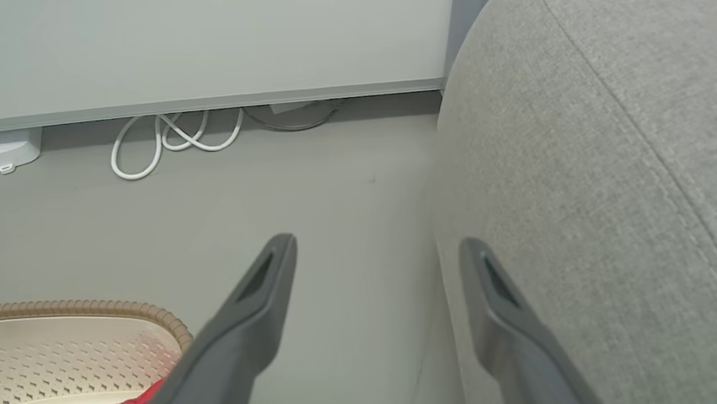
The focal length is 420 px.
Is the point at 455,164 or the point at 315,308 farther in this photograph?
the point at 315,308

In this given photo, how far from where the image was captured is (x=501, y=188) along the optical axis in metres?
0.214

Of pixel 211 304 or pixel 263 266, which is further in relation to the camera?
pixel 211 304

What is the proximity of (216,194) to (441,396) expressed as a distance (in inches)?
15.80

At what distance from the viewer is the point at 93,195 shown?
60.2 centimetres

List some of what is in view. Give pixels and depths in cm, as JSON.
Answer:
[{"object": "seat", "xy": [687, 180], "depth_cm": 12.8}]

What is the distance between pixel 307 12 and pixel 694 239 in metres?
0.509

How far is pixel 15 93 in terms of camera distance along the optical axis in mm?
569

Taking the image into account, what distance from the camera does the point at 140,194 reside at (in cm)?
59.9

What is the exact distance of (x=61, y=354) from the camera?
353mm

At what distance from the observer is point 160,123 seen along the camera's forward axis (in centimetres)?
68.7

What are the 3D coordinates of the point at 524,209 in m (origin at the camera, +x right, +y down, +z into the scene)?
(0.078, 0.004, 0.190)

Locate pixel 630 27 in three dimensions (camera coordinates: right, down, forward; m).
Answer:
(0.123, -0.079, 0.182)

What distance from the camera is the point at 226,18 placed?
527 mm

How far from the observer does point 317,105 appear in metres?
0.708

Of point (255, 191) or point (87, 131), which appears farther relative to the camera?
point (87, 131)

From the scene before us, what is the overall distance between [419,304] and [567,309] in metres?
0.324

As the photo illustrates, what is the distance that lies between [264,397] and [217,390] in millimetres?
387
